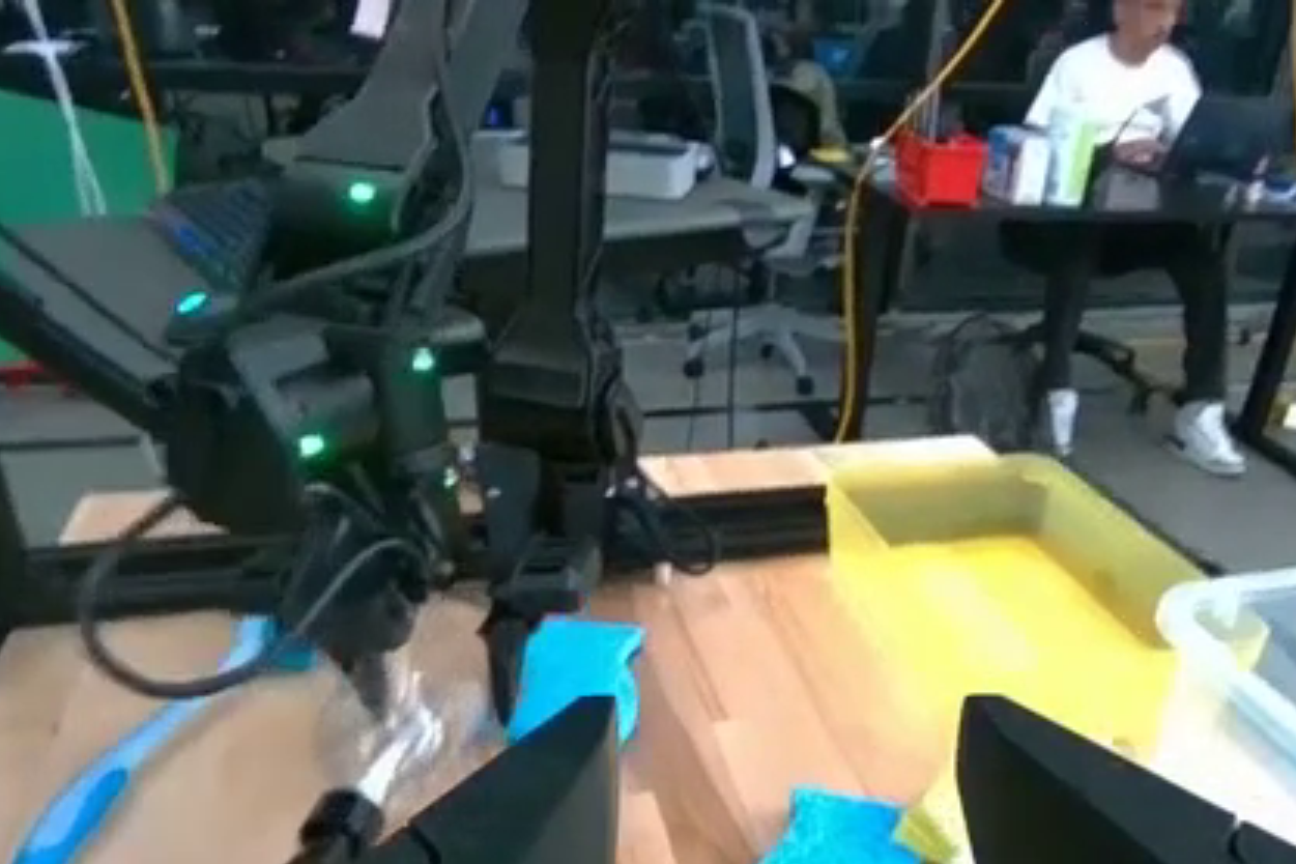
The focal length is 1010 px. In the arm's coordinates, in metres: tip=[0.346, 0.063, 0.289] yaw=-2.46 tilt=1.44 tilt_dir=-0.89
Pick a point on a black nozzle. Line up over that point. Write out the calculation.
Black nozzle: at (334, 822)
Going straight down, the gripper lands: below the image
Gap right in the image ~ -0.178 m
Gap up in the image ~ 0.246 m
Image right, in the arm's axes = (cos(yaw), sin(yaw)) = (cos(-2.46), sin(-2.46)) = (-0.777, -0.630)
Image up, in the arm's axes = (-sin(yaw), cos(yaw)) = (0.630, -0.777)
Move = gap right * image right + gap up * image up = -0.178 * (-0.777, -0.630) + 0.246 * (0.630, -0.777) = (0.293, -0.079) m
Target = tip + move = (0.346, 0.063) + (0.293, -0.079) = (0.639, -0.016) m
Distance to move = sqrt(0.293**2 + (-0.079)**2) = 0.303 m
Already lined up (within 0.02 m)? 0.303 >= 0.02, so no
